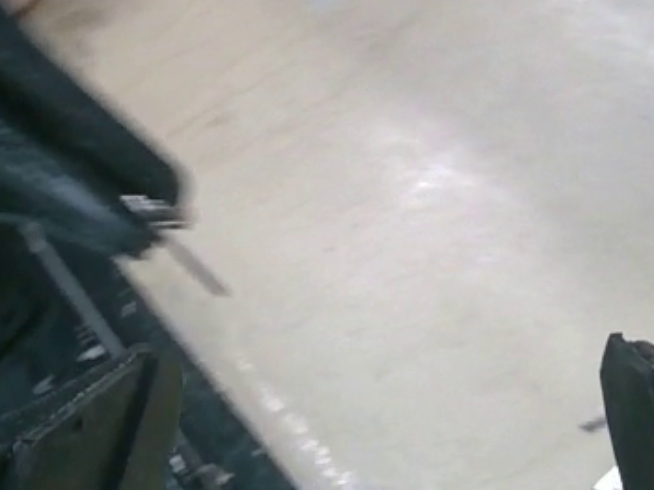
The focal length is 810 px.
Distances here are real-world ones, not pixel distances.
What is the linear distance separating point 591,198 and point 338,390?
15.0 cm

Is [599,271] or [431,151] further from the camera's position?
[431,151]

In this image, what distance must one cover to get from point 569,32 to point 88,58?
28.3cm

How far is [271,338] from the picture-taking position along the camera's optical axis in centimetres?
41.2

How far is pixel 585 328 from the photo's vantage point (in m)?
0.354

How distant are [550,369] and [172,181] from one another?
23.5 centimetres

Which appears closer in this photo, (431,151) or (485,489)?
(485,489)

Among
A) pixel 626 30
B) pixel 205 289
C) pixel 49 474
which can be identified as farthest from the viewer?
pixel 205 289

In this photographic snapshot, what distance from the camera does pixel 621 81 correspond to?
369 mm

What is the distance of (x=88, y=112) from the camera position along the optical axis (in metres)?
0.163

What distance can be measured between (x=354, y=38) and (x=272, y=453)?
21.6 centimetres

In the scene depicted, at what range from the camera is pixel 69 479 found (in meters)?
0.102

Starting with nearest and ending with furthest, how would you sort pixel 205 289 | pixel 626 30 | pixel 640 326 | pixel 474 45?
pixel 640 326, pixel 626 30, pixel 474 45, pixel 205 289

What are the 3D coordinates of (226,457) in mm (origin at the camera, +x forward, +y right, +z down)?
(409, -48, 103)

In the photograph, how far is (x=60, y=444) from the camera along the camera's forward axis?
0.099 m

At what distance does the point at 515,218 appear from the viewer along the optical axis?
37.6cm

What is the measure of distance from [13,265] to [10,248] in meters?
0.011

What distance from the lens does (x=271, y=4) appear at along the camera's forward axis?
0.452 m

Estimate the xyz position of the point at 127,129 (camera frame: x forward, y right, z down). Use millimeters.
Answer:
(169, -40, -24)

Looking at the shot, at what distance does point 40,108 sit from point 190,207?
28.8cm

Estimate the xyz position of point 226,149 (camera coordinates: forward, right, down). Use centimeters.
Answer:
(44.4, -5.3, -5.2)

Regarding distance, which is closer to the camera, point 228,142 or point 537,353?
point 537,353

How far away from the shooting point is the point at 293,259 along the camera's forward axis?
41.6cm
